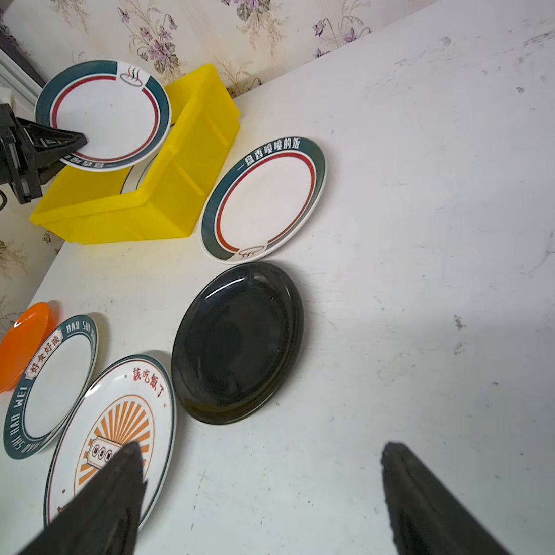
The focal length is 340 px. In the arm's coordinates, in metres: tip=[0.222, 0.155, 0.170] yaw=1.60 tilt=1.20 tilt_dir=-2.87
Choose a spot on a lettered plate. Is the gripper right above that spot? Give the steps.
Lettered plate: pixel (261, 204)
Going straight down, the gripper lands at: (401, 505)
Gap right in the image ≈ -0.090 m
Gap up in the image ≈ 0.296 m
Image right, in the arm's axes = (cos(yaw), sin(yaw)) = (cos(1.60), sin(1.60)) = (-0.029, 1.000)
Image up, in the arm's axes = (-sin(yaw), cos(yaw)) = (-1.000, -0.029)
Move = gap right * image right + gap up * image up = -0.090 * (-0.029, 1.000) + 0.296 * (-1.000, -0.029) = (-0.293, -0.099) m
New position = tip + move = (0.222, 0.155) + (-0.293, -0.099) = (-0.071, 0.056) m
Distance to move = sqrt((-0.293)^2 + (-0.099)^2) = 0.309 m
Lined up (within 0.02 m)? 0.309 >= 0.02, so no
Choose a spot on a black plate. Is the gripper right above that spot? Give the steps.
Black plate: pixel (240, 328)
Going straight down, the gripper lands at: (401, 505)
Gap right in the image ≈ -0.119 m
Gap up in the image ≈ 0.146 m
Image right, in the arm's axes = (cos(yaw), sin(yaw)) = (cos(1.60), sin(1.60)) = (-0.029, 1.000)
Image up, in the arm's axes = (-sin(yaw), cos(yaw)) = (-1.000, -0.029)
Move = gap right * image right + gap up * image up = -0.119 * (-0.029, 1.000) + 0.146 * (-1.000, -0.029) = (-0.143, -0.123) m
New position = tip + move = (0.222, 0.155) + (-0.143, -0.123) = (0.079, 0.032) m
Distance to move = sqrt((-0.143)^2 + (-0.123)^2) = 0.189 m
Lined up (within 0.02 m)? 0.189 >= 0.02, so no
